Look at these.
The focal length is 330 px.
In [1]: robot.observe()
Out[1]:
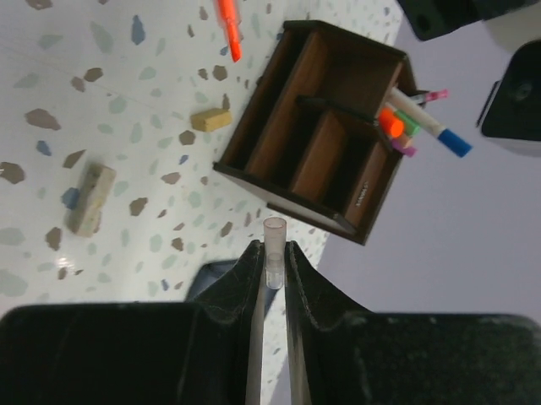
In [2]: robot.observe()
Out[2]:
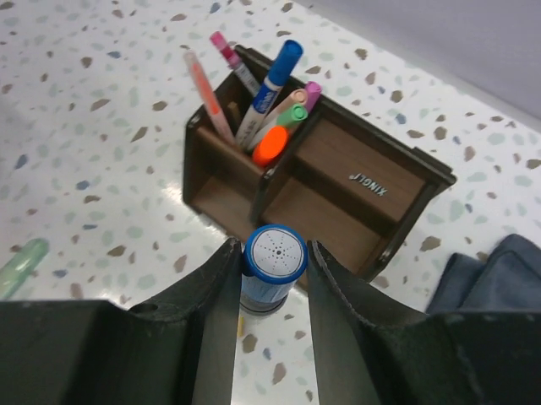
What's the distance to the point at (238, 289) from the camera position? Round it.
It's 0.13 meters away.
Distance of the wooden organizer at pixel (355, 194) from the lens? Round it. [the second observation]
Looks like 0.25 meters.
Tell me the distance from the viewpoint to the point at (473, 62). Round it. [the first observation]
Around 0.58 meters.
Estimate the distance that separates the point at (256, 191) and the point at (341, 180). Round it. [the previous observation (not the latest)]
roughly 0.10 meters
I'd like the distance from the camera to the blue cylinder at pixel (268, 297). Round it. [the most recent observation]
I'd say 0.15 meters.
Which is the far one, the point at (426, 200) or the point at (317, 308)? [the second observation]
The point at (426, 200) is further away.
